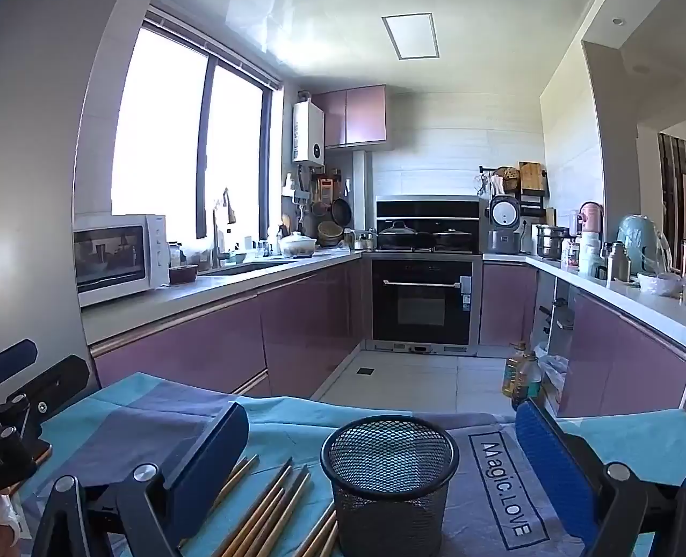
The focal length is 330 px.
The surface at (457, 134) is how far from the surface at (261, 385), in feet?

Roughly 8.3 feet

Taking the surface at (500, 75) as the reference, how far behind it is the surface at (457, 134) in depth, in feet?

Roughly 1.8 feet

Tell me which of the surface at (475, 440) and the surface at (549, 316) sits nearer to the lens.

The surface at (475, 440)

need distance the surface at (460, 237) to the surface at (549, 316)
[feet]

Roughly 3.3 feet

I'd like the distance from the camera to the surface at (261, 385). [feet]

Roughly 4.0 feet

